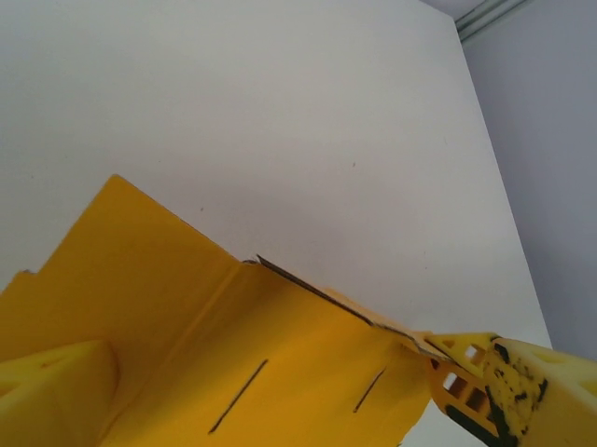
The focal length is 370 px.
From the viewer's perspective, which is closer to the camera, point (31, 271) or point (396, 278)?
point (31, 271)

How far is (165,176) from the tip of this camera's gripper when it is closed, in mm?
182

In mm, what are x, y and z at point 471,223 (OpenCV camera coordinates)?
(237, 1, 489)

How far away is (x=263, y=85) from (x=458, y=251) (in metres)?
0.308

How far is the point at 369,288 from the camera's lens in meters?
0.336

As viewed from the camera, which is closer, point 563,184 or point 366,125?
point 366,125

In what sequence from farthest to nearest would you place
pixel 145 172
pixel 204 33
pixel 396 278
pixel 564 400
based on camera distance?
1. pixel 396 278
2. pixel 204 33
3. pixel 145 172
4. pixel 564 400

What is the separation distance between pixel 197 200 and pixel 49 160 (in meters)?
0.087

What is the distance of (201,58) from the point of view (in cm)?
28.0

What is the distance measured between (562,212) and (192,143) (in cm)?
58.0

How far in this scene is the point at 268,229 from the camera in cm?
28.1

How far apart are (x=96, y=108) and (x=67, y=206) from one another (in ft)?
0.213

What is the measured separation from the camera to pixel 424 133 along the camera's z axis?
47.0 centimetres

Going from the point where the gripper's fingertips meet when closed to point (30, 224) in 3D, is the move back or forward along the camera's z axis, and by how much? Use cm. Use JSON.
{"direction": "forward", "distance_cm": 9.4}

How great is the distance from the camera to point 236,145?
281 millimetres

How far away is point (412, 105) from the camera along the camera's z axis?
1.535 ft

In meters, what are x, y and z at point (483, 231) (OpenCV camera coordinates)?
(0.263, 0.011, 0.507)

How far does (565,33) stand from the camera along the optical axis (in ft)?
1.808

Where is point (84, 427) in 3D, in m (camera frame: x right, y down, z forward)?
(-0.047, 0.046, 0.081)

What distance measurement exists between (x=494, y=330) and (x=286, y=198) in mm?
343

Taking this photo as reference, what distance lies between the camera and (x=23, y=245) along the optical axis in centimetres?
18.3

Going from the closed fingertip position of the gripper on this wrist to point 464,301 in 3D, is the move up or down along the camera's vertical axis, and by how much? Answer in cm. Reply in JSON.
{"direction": "down", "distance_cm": 5.8}

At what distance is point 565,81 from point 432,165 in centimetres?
29.4

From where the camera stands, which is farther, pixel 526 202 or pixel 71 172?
pixel 526 202

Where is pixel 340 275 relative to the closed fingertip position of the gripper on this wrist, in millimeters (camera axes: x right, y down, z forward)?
(37, 10, 223)

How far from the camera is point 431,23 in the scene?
0.569 m

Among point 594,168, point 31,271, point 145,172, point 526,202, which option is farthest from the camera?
point 526,202
